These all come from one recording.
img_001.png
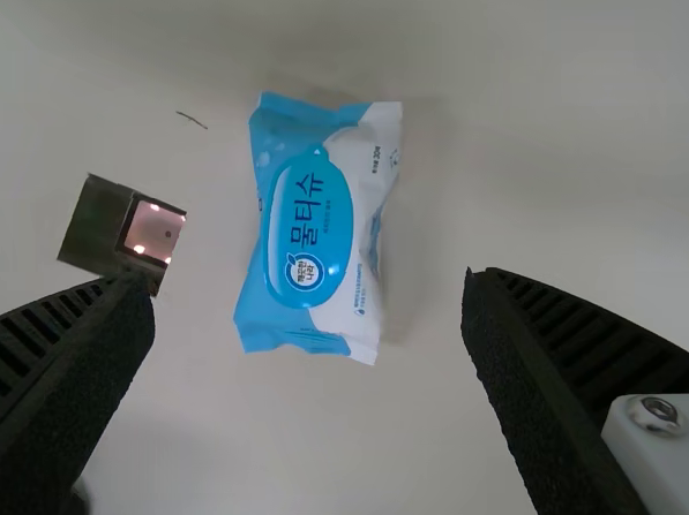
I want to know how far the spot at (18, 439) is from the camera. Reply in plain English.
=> The camera depth at the spot at (18, 439) is 6.3 cm.
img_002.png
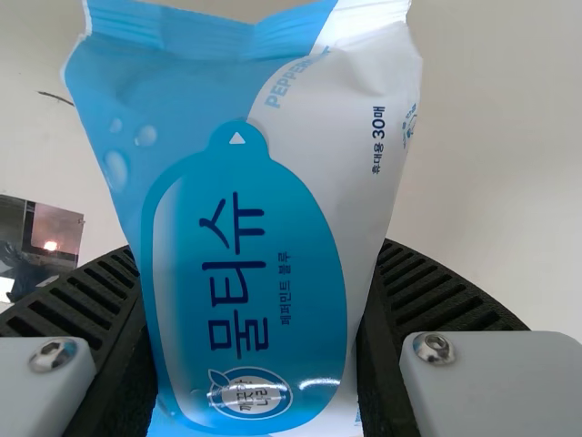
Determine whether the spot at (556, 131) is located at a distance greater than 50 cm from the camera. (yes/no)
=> No.
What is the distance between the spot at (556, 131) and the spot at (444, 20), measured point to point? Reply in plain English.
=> In the real scene, the spot at (556, 131) and the spot at (444, 20) are separated by 8.7 cm, point to point.
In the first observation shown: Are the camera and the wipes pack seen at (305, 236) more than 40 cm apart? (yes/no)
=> No.
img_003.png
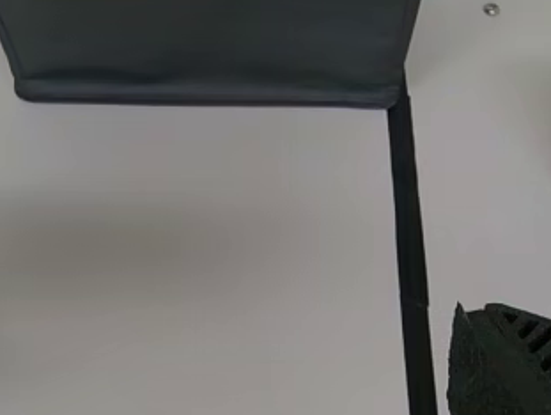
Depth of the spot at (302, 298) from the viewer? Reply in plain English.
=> Relative to the camera, the spot at (302, 298) sits at a depth of 46.9 cm.
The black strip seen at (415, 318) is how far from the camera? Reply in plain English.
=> From the lens, the black strip seen at (415, 318) is about 46.4 cm away.
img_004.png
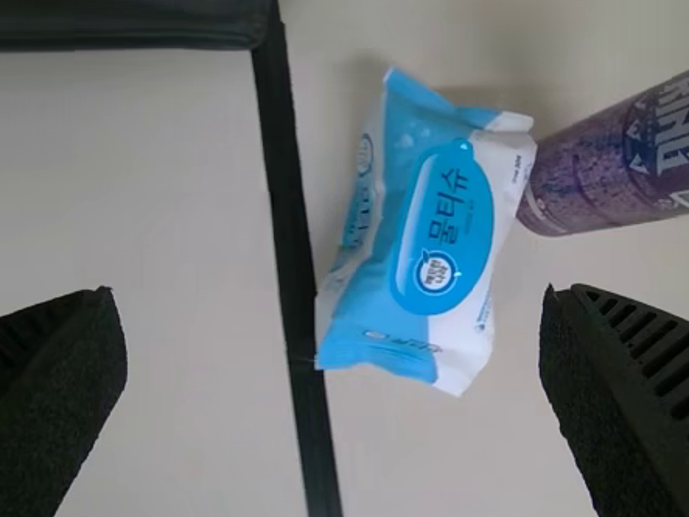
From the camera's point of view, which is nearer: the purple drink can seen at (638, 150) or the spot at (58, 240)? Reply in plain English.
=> When the purple drink can seen at (638, 150) and the spot at (58, 240) are compared by distance to the camera, the closer is the purple drink can seen at (638, 150).
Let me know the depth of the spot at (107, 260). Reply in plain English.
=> The range from the camera to the spot at (107, 260) is 29.3 cm.
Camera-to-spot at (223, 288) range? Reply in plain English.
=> The spot at (223, 288) lies at roughly 30.5 cm from the camera.
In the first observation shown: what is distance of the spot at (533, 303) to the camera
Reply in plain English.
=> The camera depth at the spot at (533, 303) is 9.8 cm.
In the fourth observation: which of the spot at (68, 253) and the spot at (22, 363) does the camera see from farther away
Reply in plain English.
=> Of the spot at (68, 253) and the spot at (22, 363), the more distant from the viewpoint is the spot at (68, 253).
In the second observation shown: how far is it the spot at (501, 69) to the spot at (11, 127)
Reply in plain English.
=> The Euclidean distance from the spot at (501, 69) to the spot at (11, 127) measures 25.7 cm.
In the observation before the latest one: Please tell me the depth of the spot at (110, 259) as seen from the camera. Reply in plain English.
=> Measured from the camera, the spot at (110, 259) is 48.0 cm away.
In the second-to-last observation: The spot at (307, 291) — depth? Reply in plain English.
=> Looking through the camera, the spot at (307, 291) is about 47.2 cm away.
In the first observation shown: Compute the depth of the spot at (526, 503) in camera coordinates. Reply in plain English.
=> The camera sees the spot at (526, 503) at a depth of 28.7 cm.
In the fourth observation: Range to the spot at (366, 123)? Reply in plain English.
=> As far as I can tell, the spot at (366, 123) is 30.9 cm from the camera.
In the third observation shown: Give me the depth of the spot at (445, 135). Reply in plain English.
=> The distance from the camera to the spot at (445, 135) comes out to 54.4 cm.
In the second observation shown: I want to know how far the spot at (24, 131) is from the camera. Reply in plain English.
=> The z-distance from the camera to the spot at (24, 131) is 18.2 cm.
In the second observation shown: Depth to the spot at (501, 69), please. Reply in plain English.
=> The camera is separated from the spot at (501, 69) by 18.8 cm.
